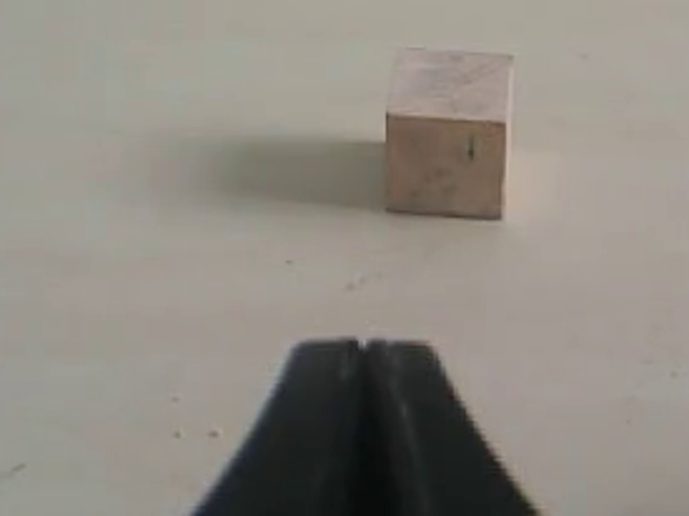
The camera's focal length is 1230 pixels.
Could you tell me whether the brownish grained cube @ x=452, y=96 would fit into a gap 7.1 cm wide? Yes.
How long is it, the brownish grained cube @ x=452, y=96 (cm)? 5.3 cm.
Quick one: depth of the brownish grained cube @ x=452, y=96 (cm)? 38.3 cm.
